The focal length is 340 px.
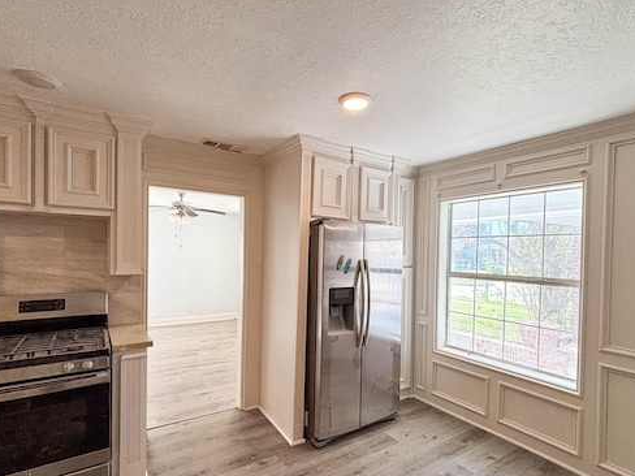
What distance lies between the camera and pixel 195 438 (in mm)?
2737

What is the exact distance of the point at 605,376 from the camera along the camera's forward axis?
2.29 meters

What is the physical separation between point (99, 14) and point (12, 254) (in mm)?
1897

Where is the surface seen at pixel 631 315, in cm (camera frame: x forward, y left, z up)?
(221, -206, -51)

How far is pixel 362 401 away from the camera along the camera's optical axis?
2.85 metres

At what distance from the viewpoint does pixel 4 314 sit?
2.26 metres

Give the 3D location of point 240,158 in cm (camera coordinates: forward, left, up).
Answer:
(325, 72, 74)

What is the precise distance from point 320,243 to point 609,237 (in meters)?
2.00

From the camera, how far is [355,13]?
1360 mm

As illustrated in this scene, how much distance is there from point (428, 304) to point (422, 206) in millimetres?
1044

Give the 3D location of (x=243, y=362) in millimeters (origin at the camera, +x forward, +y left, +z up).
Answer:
(3276, 718, -1224)

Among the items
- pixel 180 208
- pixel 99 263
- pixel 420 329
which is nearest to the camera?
pixel 99 263

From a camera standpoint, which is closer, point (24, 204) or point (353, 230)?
point (24, 204)

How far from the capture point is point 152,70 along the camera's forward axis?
1.81 meters

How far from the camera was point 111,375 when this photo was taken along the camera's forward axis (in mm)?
2066

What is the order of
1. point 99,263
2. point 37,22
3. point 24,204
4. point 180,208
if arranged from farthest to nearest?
point 180,208, point 99,263, point 24,204, point 37,22

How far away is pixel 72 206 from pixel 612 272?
3.65m

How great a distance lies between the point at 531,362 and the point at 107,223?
361 centimetres

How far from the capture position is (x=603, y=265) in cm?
234

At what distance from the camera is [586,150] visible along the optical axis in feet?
8.12

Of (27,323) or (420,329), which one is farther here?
(420,329)

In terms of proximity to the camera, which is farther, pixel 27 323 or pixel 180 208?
pixel 180 208

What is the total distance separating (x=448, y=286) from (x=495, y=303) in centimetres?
49
